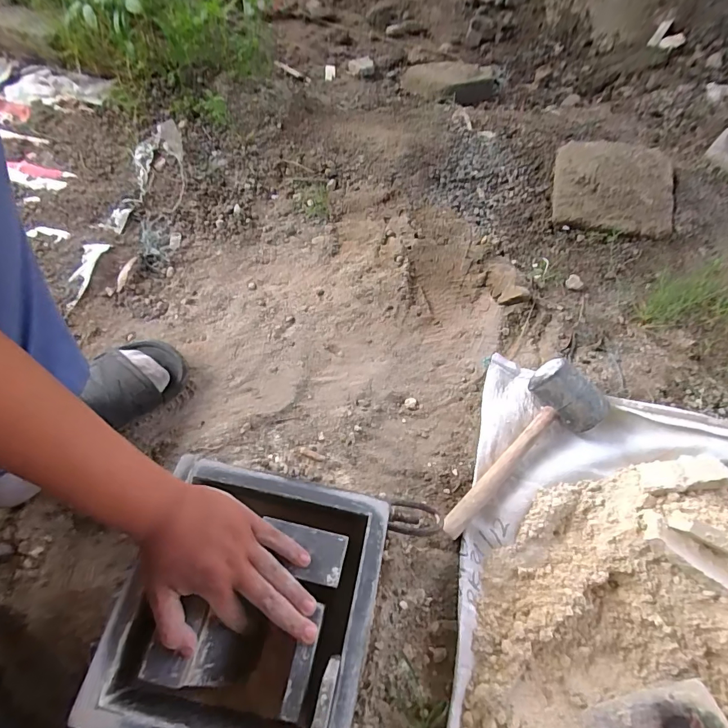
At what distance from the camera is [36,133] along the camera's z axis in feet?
2.64

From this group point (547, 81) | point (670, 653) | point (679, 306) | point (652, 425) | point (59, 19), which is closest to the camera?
point (670, 653)

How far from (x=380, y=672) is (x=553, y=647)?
0.678 ft

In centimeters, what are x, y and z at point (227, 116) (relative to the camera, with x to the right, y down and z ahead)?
(-27.6, -50.0, 81.2)

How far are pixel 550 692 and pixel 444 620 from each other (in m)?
0.14

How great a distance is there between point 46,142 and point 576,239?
3.400ft

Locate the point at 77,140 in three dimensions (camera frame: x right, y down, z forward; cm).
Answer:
(-56.9, -44.4, 79.7)

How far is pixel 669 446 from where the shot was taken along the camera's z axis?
559 mm

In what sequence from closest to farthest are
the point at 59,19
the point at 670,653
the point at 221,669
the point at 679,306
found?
the point at 221,669
the point at 670,653
the point at 679,306
the point at 59,19

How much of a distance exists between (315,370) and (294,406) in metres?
0.07

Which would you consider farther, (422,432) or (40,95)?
(40,95)

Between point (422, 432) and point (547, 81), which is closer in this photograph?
point (422, 432)

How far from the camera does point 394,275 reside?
712mm

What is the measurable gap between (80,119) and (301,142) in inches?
18.29

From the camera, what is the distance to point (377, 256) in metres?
0.73

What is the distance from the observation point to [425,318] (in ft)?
2.27

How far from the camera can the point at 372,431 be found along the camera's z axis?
1.965 feet

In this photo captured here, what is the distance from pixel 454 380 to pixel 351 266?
271 millimetres

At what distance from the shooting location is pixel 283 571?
39.8 centimetres

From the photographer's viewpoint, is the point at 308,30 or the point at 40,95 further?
the point at 308,30

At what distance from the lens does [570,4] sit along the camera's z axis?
1518 millimetres

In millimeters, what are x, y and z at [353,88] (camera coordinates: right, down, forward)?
(-33, -837, 1221)

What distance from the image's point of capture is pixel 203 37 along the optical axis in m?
0.86
